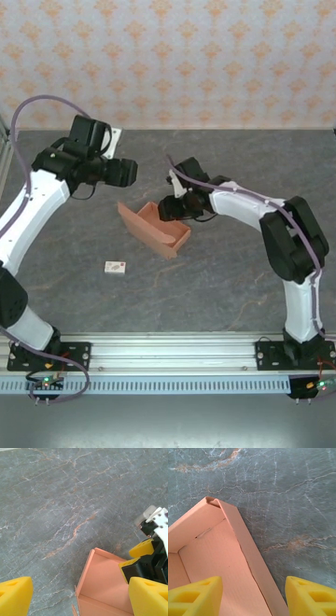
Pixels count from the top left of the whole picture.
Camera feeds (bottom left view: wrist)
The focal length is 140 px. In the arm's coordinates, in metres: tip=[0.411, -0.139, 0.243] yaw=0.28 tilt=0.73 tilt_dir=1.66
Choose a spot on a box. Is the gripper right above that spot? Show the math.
Box: pixel (101, 577)
Where the gripper would land: (65, 574)
Gap right in the image ≈ 0.083 m
Gap up in the image ≈ -0.010 m
Image right, in the arm's axes = (cos(yaw), sin(yaw)) = (cos(0.28), sin(0.28)) = (0.961, 0.276)
Image up, in the arm's axes = (-sin(yaw), cos(yaw)) = (-0.276, 0.961)
Move = gap right * image right + gap up * image up = 0.083 * (0.961, 0.276) + (-0.010) * (-0.276, 0.961) = (0.083, 0.013) m
New position = tip + move = (0.411, -0.139) + (0.083, 0.013) = (0.494, -0.126) m
Distance to move = sqrt(0.083^2 + 0.013^2) = 0.084 m
Lined up (within 0.02 m)? 0.084 >= 0.02, so no
